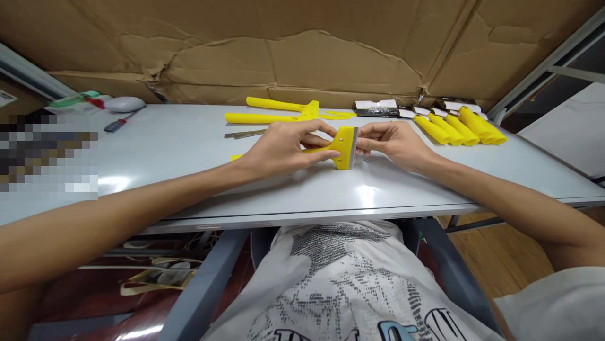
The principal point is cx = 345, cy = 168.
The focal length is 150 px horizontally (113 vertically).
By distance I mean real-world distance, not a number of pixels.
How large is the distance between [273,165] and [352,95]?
36.8cm

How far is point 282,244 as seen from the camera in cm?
36.6

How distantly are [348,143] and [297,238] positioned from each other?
0.343 metres

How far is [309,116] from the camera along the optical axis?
1.199ft

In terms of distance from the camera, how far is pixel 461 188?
21.4 cm

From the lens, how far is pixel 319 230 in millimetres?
361

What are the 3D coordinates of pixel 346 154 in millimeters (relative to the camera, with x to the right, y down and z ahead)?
(1, -30, 237)

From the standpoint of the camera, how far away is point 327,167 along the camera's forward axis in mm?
264

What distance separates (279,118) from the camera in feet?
1.119

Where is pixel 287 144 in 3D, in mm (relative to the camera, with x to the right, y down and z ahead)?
(-67, -36, 171)

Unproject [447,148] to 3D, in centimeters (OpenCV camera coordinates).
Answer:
(22.6, -6.2, 33.8)

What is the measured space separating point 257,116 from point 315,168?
221 mm

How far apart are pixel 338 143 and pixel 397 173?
126 millimetres

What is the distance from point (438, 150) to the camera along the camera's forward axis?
0.330 metres

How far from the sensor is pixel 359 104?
40.9 centimetres

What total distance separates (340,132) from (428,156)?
0.123 meters

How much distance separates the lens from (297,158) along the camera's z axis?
0.606ft
